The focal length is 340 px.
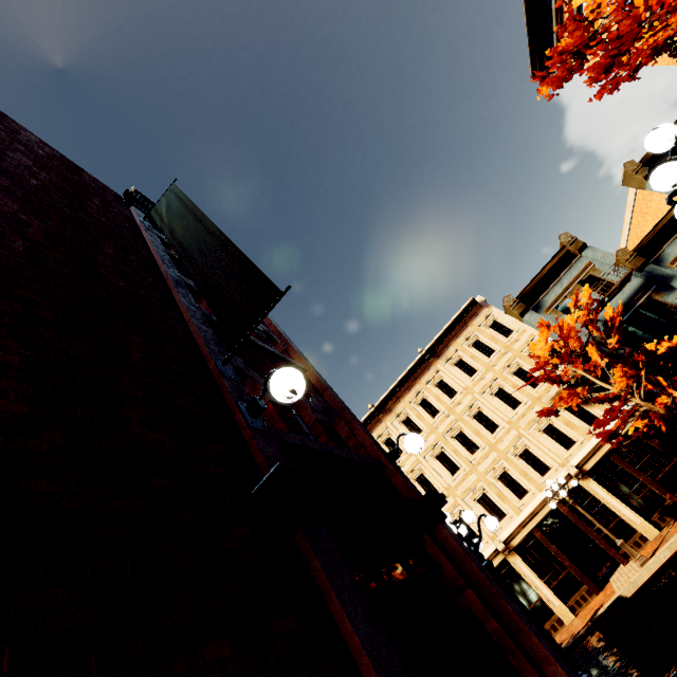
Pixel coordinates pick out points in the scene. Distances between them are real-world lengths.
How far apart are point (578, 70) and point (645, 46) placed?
167 cm

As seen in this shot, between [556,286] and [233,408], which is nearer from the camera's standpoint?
[233,408]

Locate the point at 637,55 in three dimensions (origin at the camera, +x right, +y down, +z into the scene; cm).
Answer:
(786, -745, 891)

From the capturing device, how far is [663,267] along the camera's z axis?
17359 mm

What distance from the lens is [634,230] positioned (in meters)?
22.8

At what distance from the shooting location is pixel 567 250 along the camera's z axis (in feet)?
65.1

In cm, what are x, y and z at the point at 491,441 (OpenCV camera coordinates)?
(846, 571, 1873)

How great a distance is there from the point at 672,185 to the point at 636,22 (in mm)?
10615

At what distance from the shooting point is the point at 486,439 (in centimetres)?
1875

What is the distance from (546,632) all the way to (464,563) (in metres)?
2.99

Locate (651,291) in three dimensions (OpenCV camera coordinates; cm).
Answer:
(1576, -237, 1706)

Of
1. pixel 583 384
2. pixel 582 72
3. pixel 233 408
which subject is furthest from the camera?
pixel 583 384

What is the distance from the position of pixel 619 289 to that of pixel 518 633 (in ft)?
64.6

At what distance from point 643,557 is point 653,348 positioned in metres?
8.04

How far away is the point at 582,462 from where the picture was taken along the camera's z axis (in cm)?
1602

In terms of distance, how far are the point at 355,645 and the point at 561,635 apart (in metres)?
18.6

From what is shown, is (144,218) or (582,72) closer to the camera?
(144,218)

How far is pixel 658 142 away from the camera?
3154 mm

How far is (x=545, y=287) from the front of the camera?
20.1 metres

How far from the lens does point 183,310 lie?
4215 millimetres

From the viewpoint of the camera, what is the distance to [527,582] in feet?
51.2

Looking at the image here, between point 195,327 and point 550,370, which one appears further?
point 550,370

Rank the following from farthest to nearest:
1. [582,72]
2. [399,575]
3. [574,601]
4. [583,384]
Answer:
[583,384], [574,601], [582,72], [399,575]
